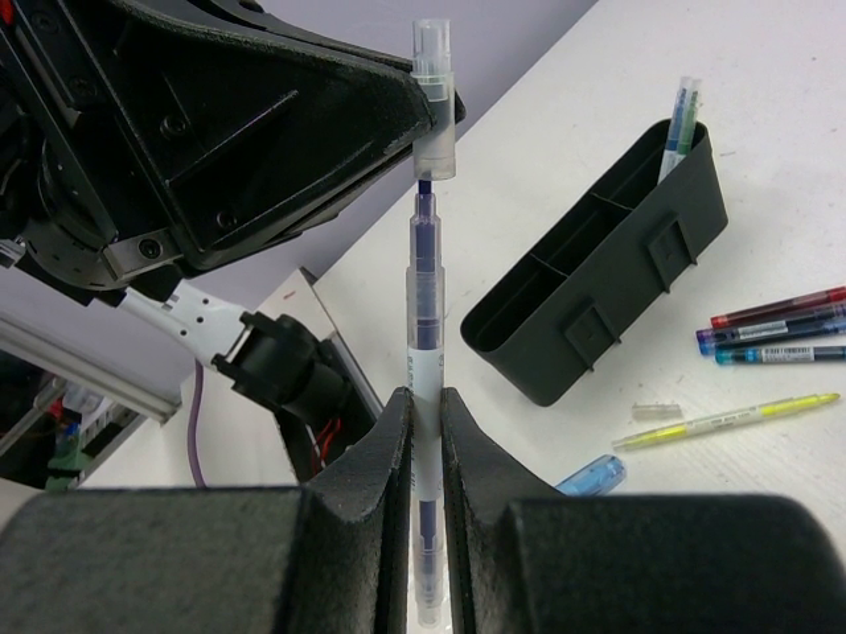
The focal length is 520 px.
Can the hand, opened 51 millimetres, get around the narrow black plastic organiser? No
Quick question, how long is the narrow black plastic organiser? I make the narrow black plastic organiser about 227 millimetres.
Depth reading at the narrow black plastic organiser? I'd estimate 385 millimetres.
